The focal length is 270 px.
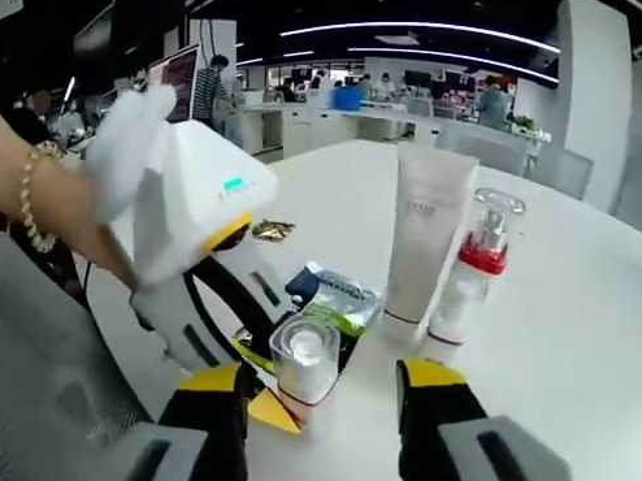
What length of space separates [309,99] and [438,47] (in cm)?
359.5

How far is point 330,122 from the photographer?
2.609 metres

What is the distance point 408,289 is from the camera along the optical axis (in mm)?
226

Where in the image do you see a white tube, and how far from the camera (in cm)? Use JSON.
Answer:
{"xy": [423, 237], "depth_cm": 20.1}

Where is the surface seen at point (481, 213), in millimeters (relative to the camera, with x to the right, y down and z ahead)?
(111, -19, 165)

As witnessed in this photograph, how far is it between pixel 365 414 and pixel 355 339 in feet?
0.265

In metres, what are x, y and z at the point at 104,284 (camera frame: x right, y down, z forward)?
(-0.332, 0.066, 0.319)

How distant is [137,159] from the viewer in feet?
0.243

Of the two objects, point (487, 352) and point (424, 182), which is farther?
point (487, 352)

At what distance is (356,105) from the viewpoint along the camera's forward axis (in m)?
2.729

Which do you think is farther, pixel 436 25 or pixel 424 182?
pixel 436 25

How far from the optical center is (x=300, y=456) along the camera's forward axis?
0.517ft

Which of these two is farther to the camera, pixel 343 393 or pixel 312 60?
pixel 312 60

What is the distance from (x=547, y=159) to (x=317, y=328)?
207.5 cm

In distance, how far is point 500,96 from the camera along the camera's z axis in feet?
9.363

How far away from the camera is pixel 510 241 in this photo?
429 millimetres

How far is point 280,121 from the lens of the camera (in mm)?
3581

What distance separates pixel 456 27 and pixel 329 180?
4731 mm
